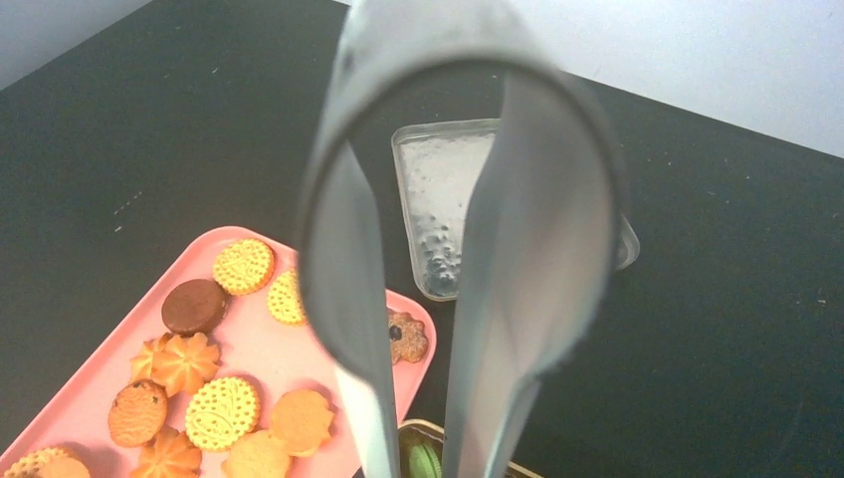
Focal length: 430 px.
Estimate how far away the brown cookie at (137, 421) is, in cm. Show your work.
True span ~ 4.1 cm
Endpoints: (137, 380), (137, 445)
Span in the image = 445 - 380 = 65 px
Distance from the camera = focal length * true span / span in the image = 430 * 4.1 / 65 = 27.1 cm
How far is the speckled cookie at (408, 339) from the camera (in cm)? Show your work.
True span ~ 3.6 cm
Endpoints: (406, 313), (411, 362)
Span in the image = sqrt((411 - 406)**2 + (362 - 313)**2) = 49 px
Distance from the camera = focal length * true span / span in the image = 430 * 3.6 / 49 = 31.6 cm
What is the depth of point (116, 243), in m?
0.37
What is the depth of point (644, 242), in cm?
36.7
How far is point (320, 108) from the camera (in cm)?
46.6
